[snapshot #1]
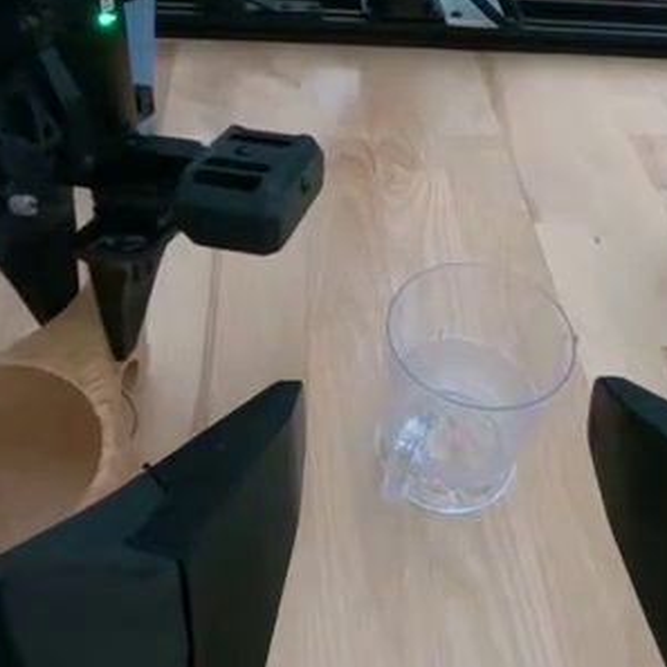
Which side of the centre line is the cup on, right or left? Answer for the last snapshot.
Right.
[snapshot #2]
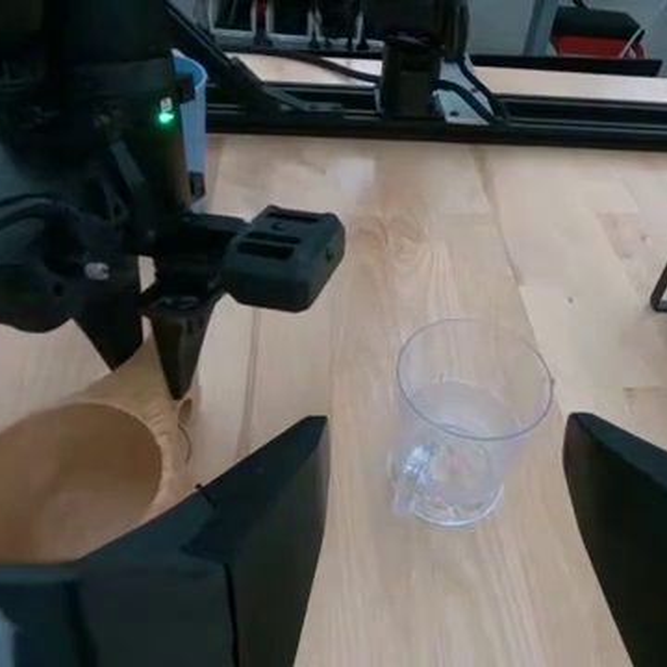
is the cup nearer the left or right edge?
Right.
